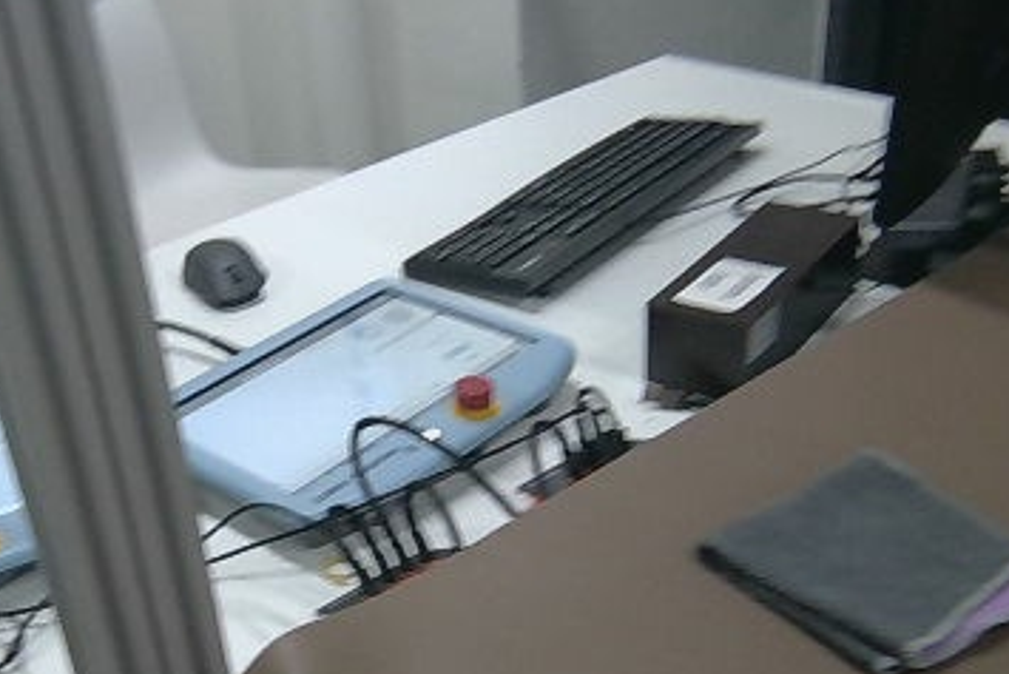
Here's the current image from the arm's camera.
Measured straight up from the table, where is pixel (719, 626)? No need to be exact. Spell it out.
Zero centimetres.
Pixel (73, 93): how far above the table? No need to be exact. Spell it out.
Twenty-eight centimetres.
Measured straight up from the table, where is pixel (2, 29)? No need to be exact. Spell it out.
Thirty-one centimetres.
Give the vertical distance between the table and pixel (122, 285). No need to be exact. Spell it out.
Twenty-two centimetres.
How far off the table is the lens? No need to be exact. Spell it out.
Forty-one centimetres.
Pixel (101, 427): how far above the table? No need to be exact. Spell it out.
Seventeen centimetres.
